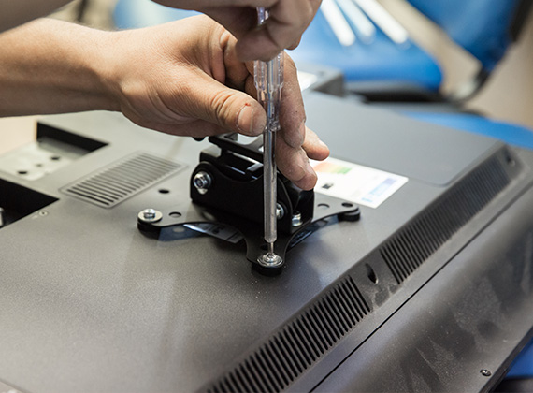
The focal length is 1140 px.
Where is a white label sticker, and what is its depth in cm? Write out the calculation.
Pixel: (355, 181)
Edges: (317, 174), (397, 189)
Size in the image = √((397 − 317)² + (189 − 174)²) = 81 px
True size ≈ 6.4 cm
Distance = focal length × true size ÷ size in the image = 1140 × 6.4 ÷ 81 = 90.1 cm
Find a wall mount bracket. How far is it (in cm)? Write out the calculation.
Pixel: (244, 201)
Edges: (139, 212), (358, 218)
Size in the image = √((358 − 139)² + (218 − 212)²) = 219 px
True size ≈ 15.8 cm
Distance = focal length × true size ÷ size in the image = 1140 × 15.8 ÷ 219 = 82.2 cm
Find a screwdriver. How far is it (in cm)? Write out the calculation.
Pixel: (272, 109)
Edges: (266, 9), (270, 266)
Size in the image = √((270 − 266)² + (266 − 9)²) = 257 px
True size ≈ 16.9 cm
Distance = focal length × true size ÷ size in the image = 1140 × 16.9 ÷ 257 = 75.0 cm
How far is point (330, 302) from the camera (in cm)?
76.5
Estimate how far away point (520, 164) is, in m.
1.00
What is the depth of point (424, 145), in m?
0.96
